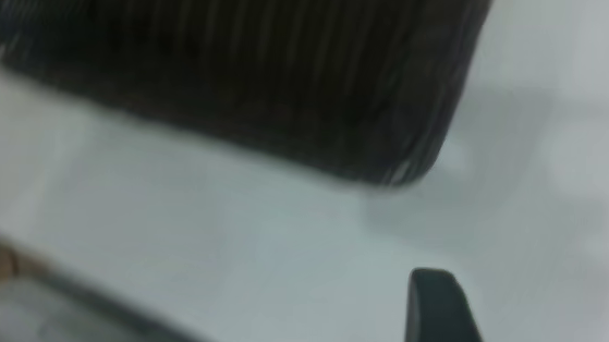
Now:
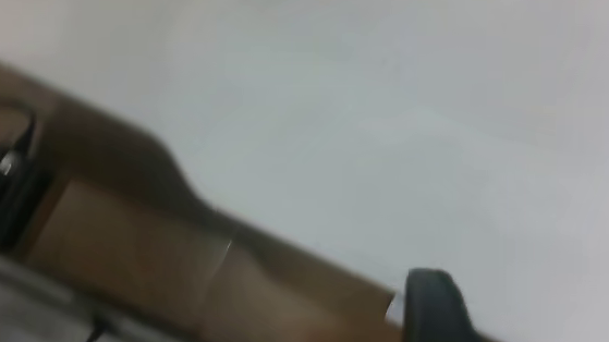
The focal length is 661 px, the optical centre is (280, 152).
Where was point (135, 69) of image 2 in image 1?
[209, 308]
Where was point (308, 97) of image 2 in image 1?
[352, 341]
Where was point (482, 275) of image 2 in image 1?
out of view
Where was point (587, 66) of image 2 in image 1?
[603, 331]
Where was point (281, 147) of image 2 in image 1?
out of view
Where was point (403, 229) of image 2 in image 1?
out of view
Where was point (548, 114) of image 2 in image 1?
out of view
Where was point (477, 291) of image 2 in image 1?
out of view
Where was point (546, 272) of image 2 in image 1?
out of view
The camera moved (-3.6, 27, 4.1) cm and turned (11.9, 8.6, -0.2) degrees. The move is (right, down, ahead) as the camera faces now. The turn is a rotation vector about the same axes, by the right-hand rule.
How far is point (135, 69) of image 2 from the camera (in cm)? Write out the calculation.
Same point in image 1: (209, 308)
Lens distortion: small
With the camera's turn undone = (209, 308) rotated by (-11.9, -8.6, 0.2) degrees = (95, 470)
Disparity in y = 470 - 69 = 401 px
Pixels from centre = 470 - 152 = 318 px
Depth = (focal length · move down - pixels from centre · move ahead) / disparity = (661 · 27 - 318 · 4.1) / 401 = (17847 - 1303.8) / 401 = 16543.2 / 401 = 41.3 cm
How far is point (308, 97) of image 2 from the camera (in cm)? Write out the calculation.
Same point in image 1: (352, 341)
Lens distortion: small
With the camera's turn undone = (352, 341) rotated by (-11.9, -8.6, 0.2) degrees = (253, 500)
Disparity in y = 500 - 97 = 403 px
Pixels from centre = 500 - 152 = 348 px
Depth = (focal length · move down - pixels from centre · move ahead) / disparity = (661 · 27 - 348 · 4.1) / 403 = (17847 - 1426.8) / 403 = 16420.2 / 403 = 40.7 cm
